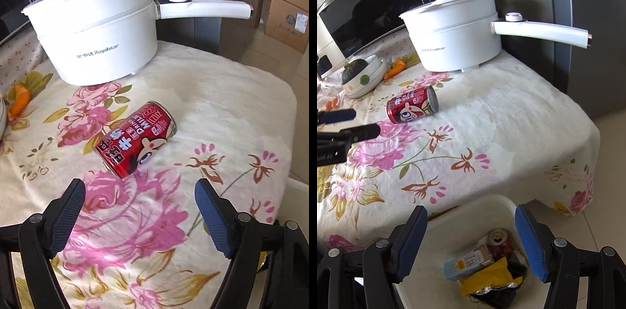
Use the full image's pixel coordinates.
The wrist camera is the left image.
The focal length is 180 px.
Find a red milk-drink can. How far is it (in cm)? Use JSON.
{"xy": [136, 138], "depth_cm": 17.9}
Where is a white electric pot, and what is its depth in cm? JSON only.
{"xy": [99, 39], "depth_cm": 22.2}
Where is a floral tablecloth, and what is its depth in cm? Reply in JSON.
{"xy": [220, 100], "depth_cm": 24.7}
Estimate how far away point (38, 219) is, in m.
0.066
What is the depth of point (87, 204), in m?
0.195
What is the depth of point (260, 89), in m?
0.247
